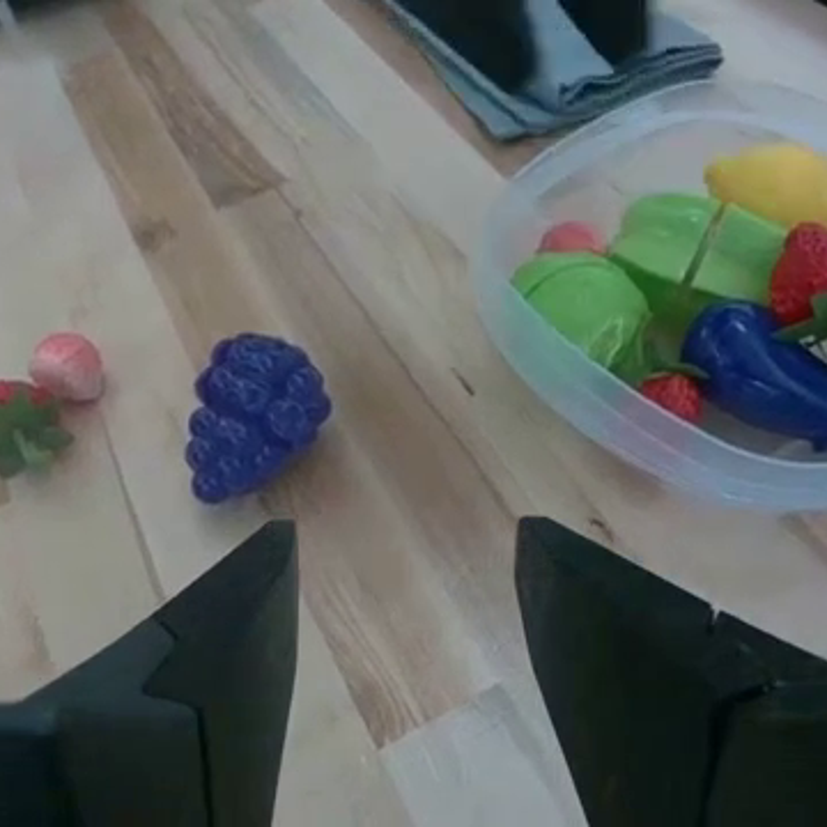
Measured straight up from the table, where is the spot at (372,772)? about 0.0 centimetres
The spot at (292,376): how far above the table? about 4.1 centimetres
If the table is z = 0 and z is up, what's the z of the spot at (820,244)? about 6.1 centimetres
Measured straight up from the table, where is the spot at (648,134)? about 4.1 centimetres
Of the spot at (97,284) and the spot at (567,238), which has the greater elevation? the spot at (567,238)
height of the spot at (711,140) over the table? about 3.5 centimetres
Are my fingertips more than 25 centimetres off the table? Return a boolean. false
